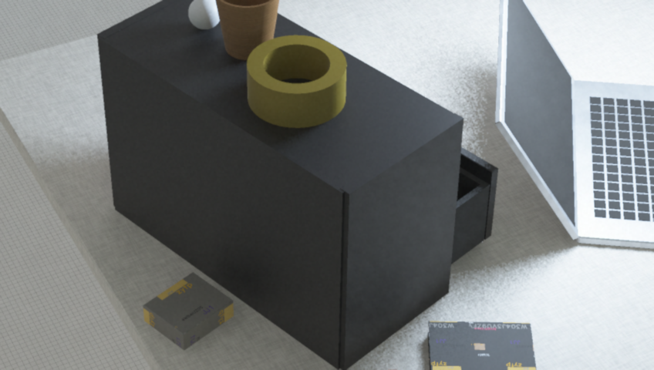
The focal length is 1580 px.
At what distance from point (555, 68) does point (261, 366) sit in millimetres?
657

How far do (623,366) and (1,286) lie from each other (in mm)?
1351

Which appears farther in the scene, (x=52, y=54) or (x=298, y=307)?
(x=52, y=54)

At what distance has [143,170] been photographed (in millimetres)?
1982

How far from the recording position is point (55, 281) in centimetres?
286.6

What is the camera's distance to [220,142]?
1.824 metres

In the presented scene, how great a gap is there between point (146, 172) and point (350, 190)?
37.6 centimetres

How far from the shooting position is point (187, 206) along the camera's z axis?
194.6 cm

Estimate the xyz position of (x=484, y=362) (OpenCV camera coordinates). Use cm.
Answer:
(18.5, 20.8, 185.6)

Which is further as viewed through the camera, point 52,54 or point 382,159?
point 52,54

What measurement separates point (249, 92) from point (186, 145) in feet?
0.421

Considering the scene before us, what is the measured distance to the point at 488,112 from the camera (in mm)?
2258

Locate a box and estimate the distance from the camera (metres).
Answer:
(188, 311), 1.904 metres

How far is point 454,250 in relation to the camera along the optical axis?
6.507 ft

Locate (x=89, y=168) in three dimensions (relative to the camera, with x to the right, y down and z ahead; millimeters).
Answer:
(-323, -23, 2151)

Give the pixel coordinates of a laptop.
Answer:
(576,136)

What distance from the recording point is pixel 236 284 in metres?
1.950

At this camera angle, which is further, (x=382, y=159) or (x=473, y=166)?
(x=473, y=166)

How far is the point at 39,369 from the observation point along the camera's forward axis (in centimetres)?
270.0
